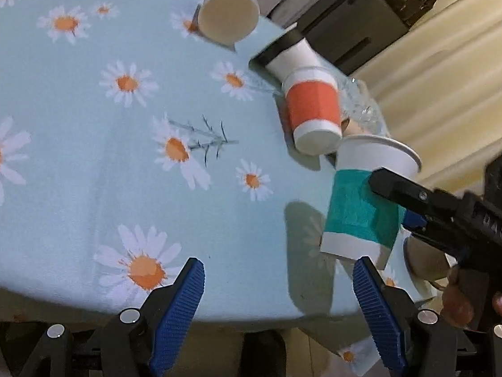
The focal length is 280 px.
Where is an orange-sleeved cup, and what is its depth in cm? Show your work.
Pixel: (310, 88)
Opposite edges: (289, 116), (339, 105)
Size in the image = √((339 − 289)² + (116 − 105)²) = 51 px
Physical size ≈ 6.0 cm
Depth = focal length × physical size / size in the image = 280 × 6.0 / 51 = 32.9 cm
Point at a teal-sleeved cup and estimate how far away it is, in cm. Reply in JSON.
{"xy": [362, 225], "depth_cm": 18.1}
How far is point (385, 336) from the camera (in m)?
0.073
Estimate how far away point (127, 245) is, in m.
0.150
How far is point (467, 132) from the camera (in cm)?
88.3
